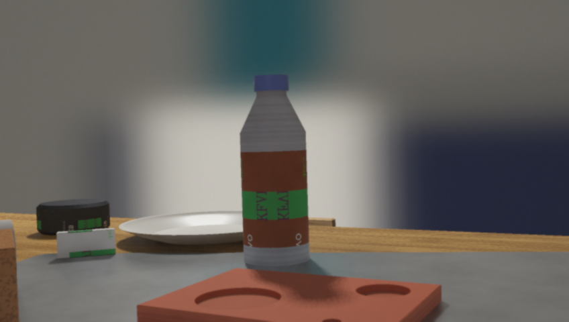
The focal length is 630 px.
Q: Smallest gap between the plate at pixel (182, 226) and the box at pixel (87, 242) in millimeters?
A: 24 millimeters.
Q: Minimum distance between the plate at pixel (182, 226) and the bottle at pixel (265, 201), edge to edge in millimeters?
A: 40 millimeters.
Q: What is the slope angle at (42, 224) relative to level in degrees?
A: 90°.
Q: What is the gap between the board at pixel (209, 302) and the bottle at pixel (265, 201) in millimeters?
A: 56 millimeters.
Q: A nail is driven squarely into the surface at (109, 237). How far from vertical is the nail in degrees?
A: 90°.
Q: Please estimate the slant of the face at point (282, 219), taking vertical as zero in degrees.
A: 0°.
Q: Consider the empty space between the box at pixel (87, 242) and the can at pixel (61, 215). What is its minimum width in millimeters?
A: 147 millimeters.
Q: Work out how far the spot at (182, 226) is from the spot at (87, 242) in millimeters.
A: 170 millimeters.
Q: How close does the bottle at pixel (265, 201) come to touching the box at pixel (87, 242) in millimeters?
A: 131 millimeters.
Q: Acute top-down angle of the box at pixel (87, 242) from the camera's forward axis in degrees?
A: 72°.
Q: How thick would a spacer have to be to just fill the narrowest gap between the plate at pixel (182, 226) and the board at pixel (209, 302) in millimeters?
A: 134 millimeters.
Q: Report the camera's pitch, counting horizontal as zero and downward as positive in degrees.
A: 2°.
